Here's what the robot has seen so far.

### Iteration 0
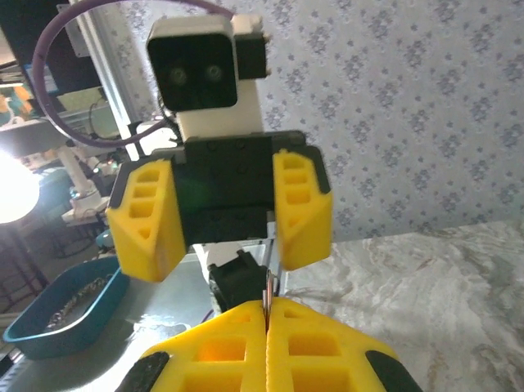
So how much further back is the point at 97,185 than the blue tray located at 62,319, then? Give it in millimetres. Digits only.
630
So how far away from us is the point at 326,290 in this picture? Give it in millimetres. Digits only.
581

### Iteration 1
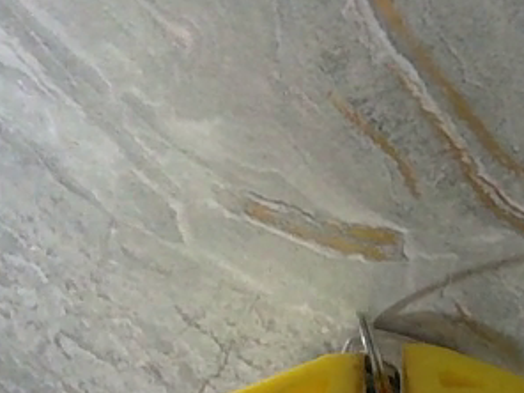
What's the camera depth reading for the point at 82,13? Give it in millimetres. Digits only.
99
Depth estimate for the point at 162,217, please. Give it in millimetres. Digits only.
110

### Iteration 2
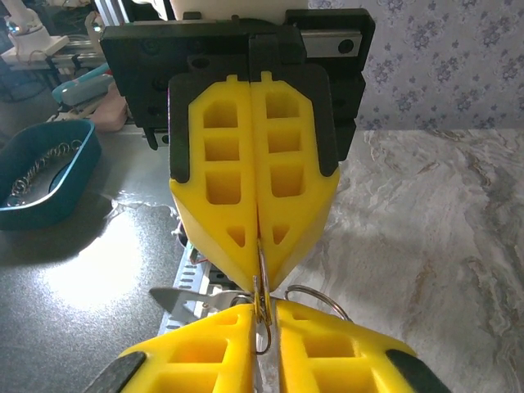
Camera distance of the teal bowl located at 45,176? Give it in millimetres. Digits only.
631

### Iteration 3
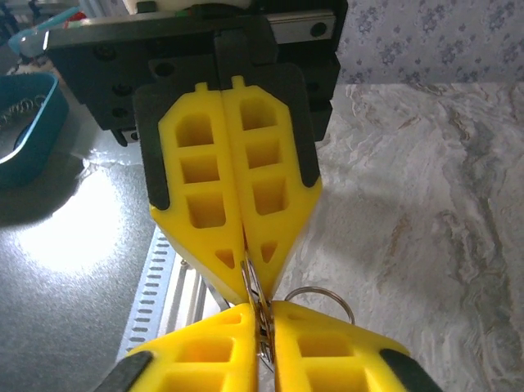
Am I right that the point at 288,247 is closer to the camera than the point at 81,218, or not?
Yes.
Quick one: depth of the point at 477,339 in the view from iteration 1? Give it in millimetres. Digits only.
99
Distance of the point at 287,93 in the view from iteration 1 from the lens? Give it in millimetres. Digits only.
92
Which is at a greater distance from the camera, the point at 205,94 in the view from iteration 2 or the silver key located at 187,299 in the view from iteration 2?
silver key located at 187,299 in the view from iteration 2
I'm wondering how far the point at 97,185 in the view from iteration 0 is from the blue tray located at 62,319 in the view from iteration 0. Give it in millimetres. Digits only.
743
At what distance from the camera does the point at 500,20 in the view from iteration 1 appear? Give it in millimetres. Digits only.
77
